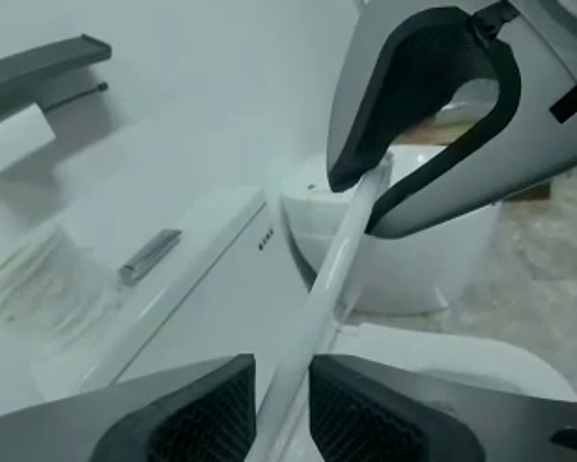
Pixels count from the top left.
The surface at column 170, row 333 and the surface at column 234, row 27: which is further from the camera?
the surface at column 234, row 27
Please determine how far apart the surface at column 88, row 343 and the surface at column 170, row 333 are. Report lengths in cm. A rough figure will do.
around 8 centimeters
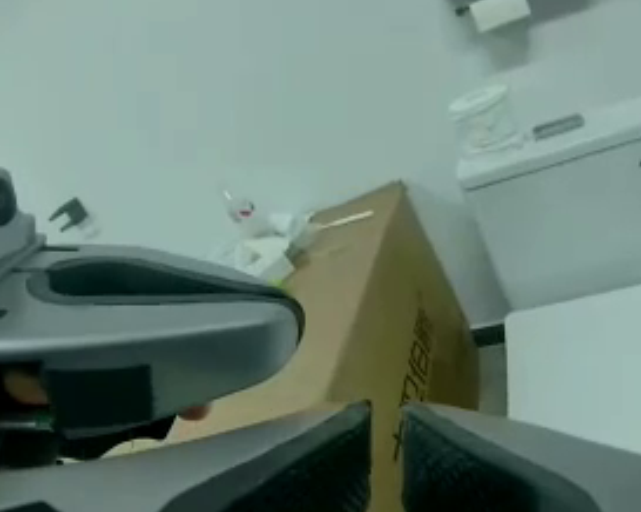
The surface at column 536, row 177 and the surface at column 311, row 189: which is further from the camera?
the surface at column 311, row 189
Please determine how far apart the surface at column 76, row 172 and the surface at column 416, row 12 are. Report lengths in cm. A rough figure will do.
around 132 centimeters
